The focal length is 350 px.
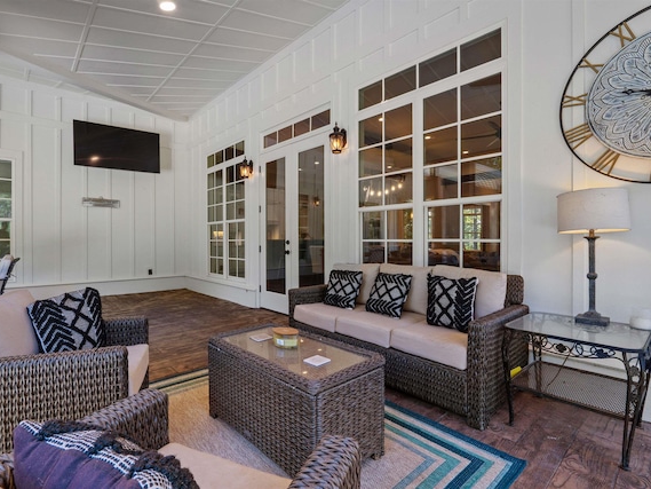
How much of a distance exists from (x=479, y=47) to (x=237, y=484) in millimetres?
3497

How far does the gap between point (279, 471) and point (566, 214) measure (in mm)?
2261

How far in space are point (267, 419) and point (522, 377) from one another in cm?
188

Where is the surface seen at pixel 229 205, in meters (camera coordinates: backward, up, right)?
(-6.29, 0.70, -1.73)

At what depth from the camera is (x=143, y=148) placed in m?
7.00

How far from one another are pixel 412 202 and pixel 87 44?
460 cm

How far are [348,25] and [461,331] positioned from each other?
3.56 meters

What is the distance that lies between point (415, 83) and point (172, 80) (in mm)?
4196

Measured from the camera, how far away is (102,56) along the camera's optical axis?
481 cm

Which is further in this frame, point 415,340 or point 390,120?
point 390,120

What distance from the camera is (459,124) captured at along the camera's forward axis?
10.4ft

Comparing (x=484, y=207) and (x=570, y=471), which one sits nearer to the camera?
(x=570, y=471)

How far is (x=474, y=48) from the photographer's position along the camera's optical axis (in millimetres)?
3055

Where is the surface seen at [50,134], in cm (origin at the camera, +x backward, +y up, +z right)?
(-631, 200, -500)

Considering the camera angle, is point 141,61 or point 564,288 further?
point 141,61

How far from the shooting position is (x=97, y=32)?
424 cm

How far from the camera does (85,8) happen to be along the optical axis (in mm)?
3788

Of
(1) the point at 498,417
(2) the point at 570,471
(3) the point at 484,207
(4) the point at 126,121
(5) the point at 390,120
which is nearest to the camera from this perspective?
(2) the point at 570,471

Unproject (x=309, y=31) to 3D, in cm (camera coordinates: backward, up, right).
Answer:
(-447, 272, -21)

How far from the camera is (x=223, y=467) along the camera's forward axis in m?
1.08

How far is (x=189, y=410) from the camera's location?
228 centimetres

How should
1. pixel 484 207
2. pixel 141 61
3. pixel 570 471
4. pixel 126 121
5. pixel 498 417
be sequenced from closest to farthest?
pixel 570 471, pixel 498 417, pixel 484 207, pixel 141 61, pixel 126 121

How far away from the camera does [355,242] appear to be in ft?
13.3
